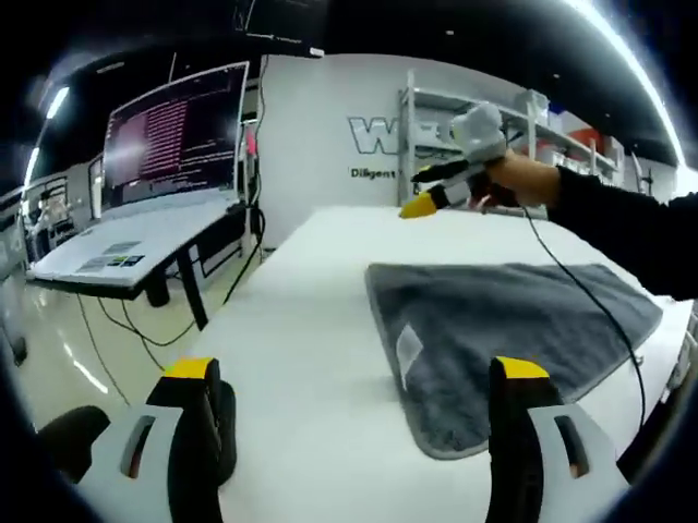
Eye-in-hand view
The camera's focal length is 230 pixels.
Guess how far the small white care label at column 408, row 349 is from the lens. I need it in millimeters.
162 millimeters

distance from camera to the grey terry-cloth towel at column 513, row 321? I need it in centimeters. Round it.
24 centimeters

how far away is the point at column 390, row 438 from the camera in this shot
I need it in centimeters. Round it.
12 centimeters

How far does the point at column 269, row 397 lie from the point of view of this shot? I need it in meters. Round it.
0.16 meters

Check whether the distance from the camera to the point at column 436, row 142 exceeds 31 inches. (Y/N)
Y

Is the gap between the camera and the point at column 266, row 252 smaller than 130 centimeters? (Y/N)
N

